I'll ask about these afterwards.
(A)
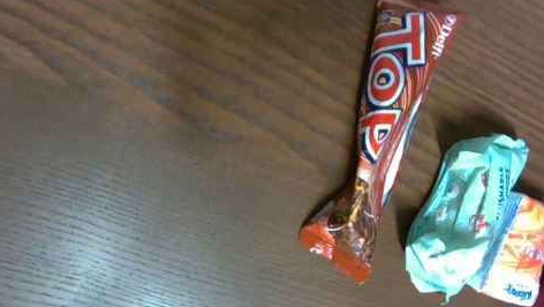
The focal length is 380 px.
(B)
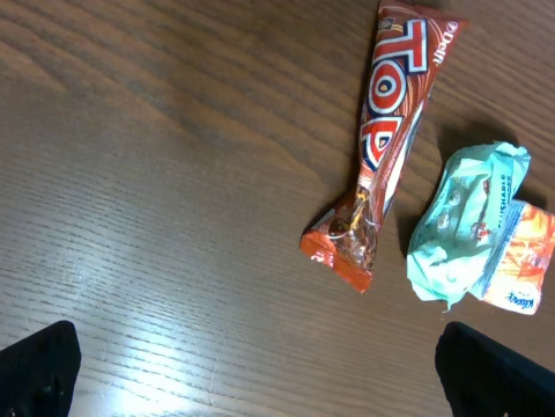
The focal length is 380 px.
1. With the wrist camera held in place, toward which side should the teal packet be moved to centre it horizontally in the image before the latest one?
left
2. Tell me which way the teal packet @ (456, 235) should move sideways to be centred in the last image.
left
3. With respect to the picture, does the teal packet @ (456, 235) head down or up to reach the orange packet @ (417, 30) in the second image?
up
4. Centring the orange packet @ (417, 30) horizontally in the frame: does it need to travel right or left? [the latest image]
left
